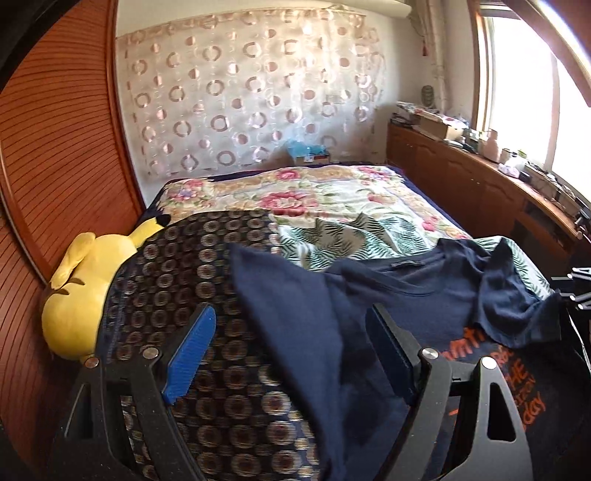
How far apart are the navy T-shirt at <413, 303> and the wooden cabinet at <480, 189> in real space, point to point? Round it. 1.42 m
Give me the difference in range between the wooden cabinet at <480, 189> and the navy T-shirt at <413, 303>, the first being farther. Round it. 0.81 m
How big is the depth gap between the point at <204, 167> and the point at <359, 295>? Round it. 1.50 m
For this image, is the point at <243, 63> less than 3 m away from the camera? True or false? True
